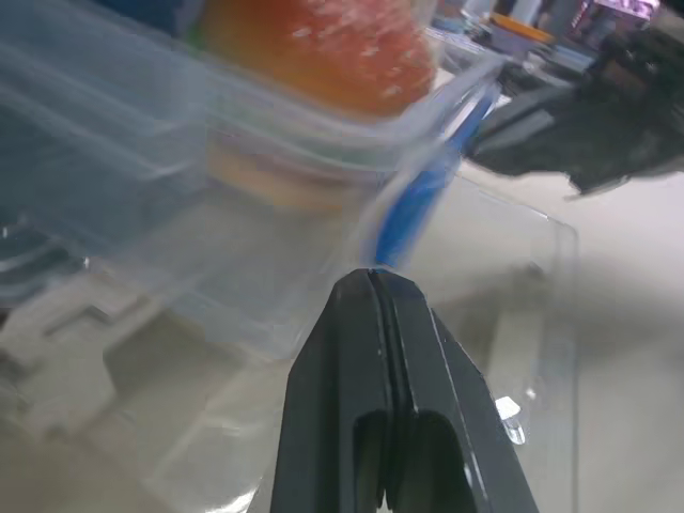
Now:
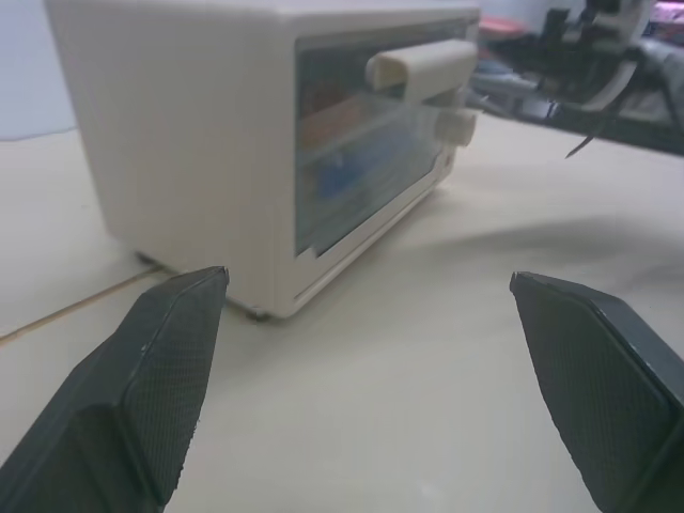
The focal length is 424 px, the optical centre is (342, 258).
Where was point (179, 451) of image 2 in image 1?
on the gripper
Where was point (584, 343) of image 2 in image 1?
on the gripper
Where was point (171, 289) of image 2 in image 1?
on the gripper
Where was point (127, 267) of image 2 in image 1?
out of view
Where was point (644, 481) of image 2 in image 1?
on the gripper
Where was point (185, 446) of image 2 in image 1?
on the gripper
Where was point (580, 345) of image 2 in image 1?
on the gripper
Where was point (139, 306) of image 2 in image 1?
on the gripper
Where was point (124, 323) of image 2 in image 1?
on the gripper
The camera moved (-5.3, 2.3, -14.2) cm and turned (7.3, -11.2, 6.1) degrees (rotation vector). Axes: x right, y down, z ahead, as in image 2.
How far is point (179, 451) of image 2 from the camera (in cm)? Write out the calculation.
Match in image 1: it moves with the camera, so can't triangulate
Depth ≈ 7.2 cm
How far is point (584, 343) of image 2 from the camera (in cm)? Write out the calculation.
Match in image 1: it moves with the camera, so can't triangulate
Depth ≈ 7.3 cm
